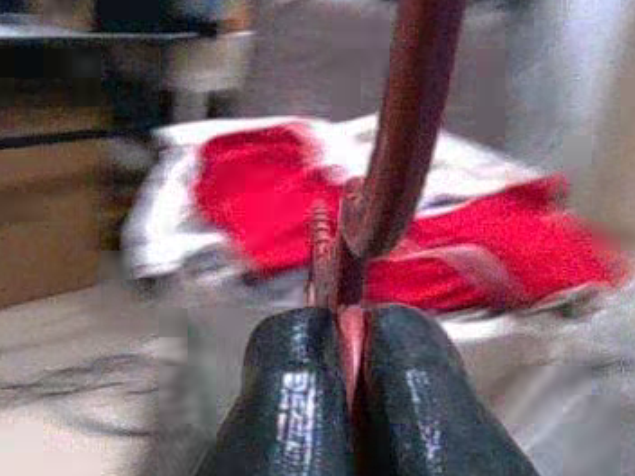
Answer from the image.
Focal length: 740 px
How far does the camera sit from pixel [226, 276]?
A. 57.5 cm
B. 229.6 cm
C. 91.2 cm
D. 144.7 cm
A. 57.5 cm
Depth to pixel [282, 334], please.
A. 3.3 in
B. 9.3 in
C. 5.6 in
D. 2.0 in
A. 3.3 in
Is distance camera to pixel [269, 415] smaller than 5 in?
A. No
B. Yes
B. Yes
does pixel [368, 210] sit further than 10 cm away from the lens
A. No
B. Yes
A. No
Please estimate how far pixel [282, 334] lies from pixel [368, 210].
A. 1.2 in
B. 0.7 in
B. 0.7 in
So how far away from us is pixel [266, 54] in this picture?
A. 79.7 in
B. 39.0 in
B. 39.0 in
